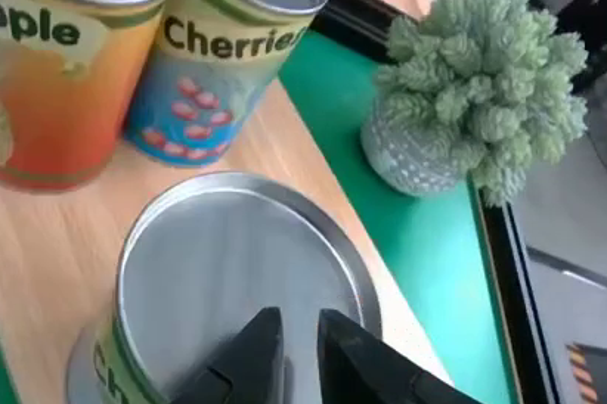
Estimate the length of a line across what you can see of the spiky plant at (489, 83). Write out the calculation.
True span: about 13.0 cm
Opposite edges: (416, 21), (564, 147)
Apparent span = sqrt((564 - 416)^2 + (147 - 21)^2) = 194 px
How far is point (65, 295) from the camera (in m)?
0.19
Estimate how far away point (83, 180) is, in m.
0.21
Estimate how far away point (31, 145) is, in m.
0.17
